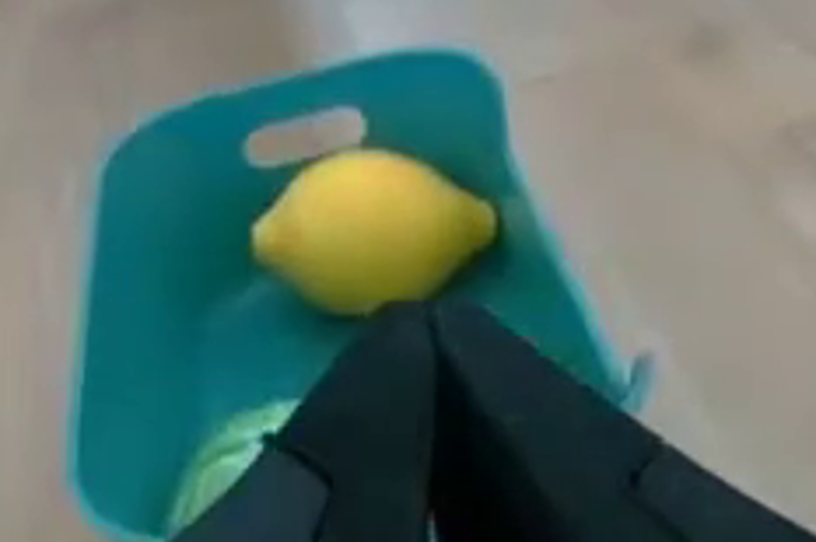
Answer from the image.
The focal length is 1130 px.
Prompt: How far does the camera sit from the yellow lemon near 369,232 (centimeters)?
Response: 26.5 cm

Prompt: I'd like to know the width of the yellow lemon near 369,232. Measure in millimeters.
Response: 45 mm

